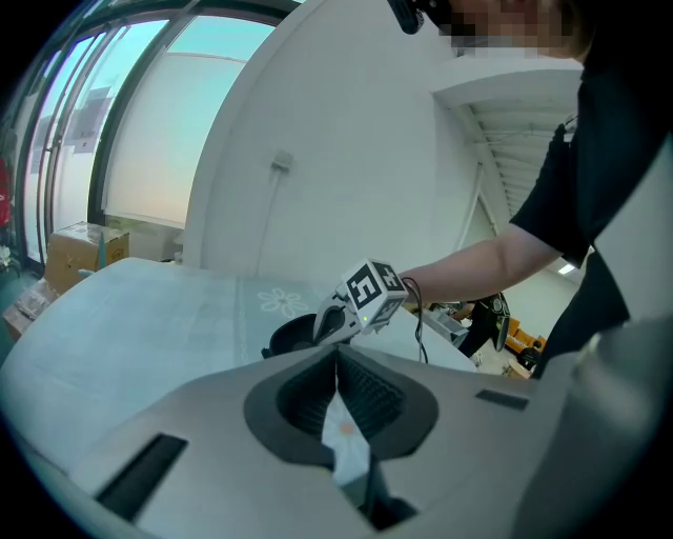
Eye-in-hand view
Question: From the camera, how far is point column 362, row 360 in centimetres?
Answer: 8.0cm

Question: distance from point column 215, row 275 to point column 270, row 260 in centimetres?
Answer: 35.6cm

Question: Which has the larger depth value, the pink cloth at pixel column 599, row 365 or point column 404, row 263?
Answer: not in the image

